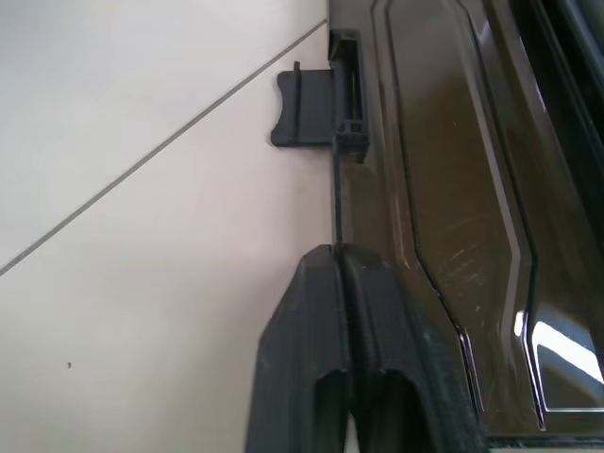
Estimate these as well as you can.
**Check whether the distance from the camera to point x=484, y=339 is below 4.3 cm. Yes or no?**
no

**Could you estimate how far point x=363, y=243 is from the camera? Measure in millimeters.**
Roughly 103 mm from the viewpoint.

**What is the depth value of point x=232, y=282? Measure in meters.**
Around 0.100 m.

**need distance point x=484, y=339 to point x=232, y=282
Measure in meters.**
0.064 m

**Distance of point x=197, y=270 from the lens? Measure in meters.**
That's 0.101 m.

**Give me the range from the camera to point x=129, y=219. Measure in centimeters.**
It's roughly 10.8 cm from the lens.

